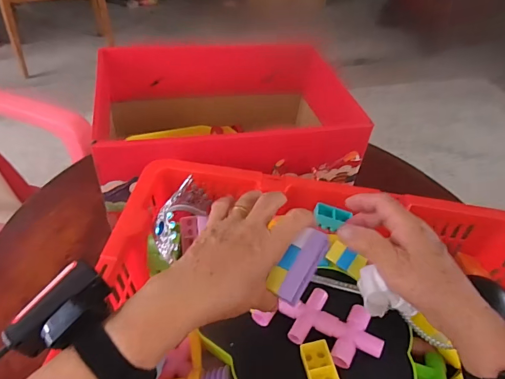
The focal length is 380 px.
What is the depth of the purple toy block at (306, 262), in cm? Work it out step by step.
Endpoints: (319, 229), (280, 298)
Physical size: about 7.3 cm
Apparent size = sqrt((319 - 280)^2 + (298 - 229)^2) = 79 px
Distance = focal length * physical size / apparent size = 380 * 7.3 / 79 = 35.1 cm
